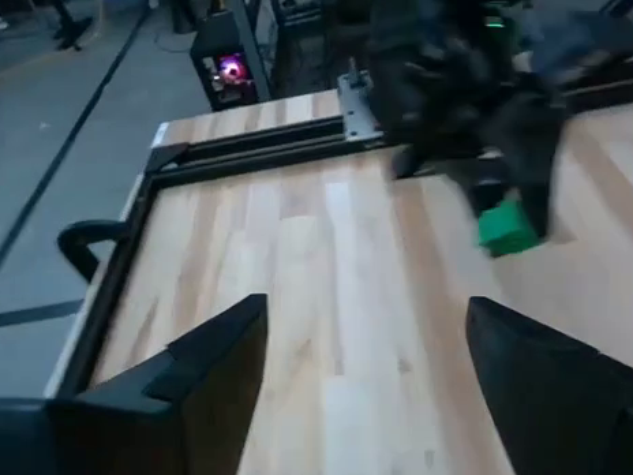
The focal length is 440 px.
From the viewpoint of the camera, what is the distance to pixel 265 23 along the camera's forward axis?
2.561 meters

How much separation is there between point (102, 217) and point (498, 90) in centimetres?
209.7

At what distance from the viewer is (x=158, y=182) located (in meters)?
0.633

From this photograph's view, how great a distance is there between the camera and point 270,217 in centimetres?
55.3

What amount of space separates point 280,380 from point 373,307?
11.1cm

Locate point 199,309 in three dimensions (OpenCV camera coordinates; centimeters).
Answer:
(-12.4, 7.6, 47.4)

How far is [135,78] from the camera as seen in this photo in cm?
308.7

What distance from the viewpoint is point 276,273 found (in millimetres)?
486

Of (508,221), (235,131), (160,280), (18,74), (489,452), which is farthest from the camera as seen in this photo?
(18,74)

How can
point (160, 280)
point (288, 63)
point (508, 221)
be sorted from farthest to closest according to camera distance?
point (288, 63), point (160, 280), point (508, 221)

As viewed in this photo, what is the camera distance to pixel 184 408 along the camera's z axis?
5.8 cm

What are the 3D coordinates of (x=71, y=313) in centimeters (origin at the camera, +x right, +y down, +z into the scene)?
(-91.6, 28.4, 167.1)

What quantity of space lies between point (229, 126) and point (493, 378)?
69.5 centimetres

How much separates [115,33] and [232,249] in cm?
409.7

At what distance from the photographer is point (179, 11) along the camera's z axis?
3516 millimetres

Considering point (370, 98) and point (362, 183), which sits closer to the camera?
point (370, 98)

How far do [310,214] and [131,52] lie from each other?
3.537 m

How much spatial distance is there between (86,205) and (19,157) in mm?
862

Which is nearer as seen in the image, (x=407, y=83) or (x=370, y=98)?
(x=407, y=83)

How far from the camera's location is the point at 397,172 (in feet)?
1.156

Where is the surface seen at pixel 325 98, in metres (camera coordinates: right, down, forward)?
(0.015, -0.228, 0.728)

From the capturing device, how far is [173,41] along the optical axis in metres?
3.422

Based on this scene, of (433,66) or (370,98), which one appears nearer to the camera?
(433,66)
